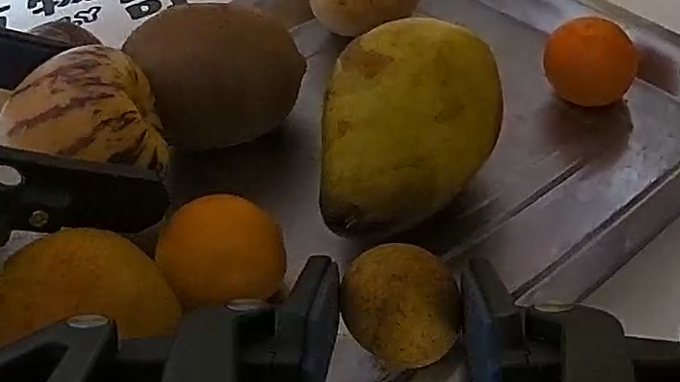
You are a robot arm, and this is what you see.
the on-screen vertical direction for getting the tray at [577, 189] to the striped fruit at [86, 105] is up
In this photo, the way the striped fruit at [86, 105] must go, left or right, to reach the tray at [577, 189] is right.
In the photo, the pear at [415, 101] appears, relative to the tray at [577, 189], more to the left.
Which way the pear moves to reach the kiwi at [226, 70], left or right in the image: left.
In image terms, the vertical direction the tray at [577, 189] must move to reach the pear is up.
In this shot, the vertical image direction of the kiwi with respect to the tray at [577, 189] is up.
